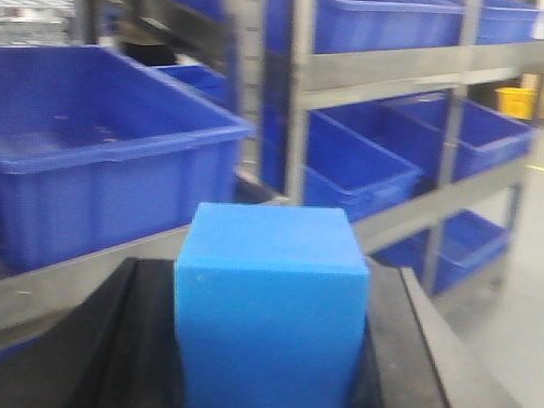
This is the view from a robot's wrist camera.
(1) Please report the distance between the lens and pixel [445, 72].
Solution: 141.0 cm
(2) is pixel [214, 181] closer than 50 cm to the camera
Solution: No
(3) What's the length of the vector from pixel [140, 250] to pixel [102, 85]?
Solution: 36.8 cm
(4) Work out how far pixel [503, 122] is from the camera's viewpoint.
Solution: 221.2 cm
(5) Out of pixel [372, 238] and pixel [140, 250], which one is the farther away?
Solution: Pixel [372, 238]
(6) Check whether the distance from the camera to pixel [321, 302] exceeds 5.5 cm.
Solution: Yes
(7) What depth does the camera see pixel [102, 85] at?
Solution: 94.8 cm
